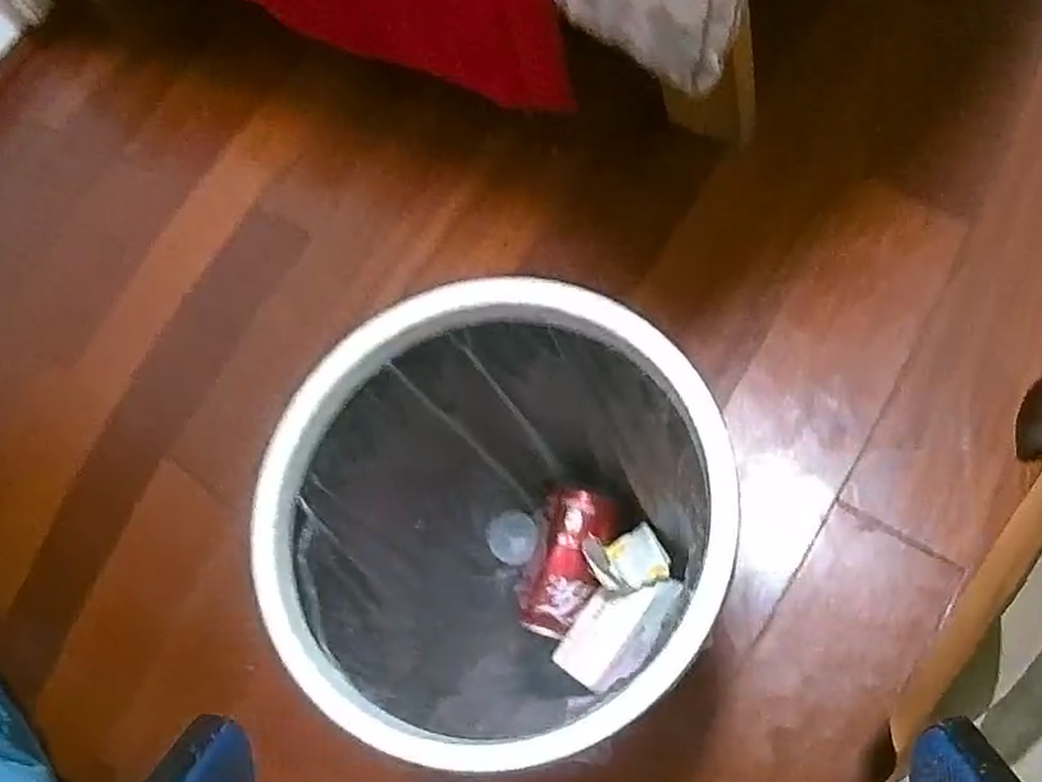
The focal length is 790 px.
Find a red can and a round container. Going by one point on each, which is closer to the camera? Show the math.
Red can: at (561, 584), depth ≈ 54.2 cm
Round container: at (475, 398), depth ≈ 46.5 cm
Compare the depths: 46.5 < 54.2
Answer: round container
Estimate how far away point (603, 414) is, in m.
0.46
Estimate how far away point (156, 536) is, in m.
0.71
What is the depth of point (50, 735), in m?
0.68
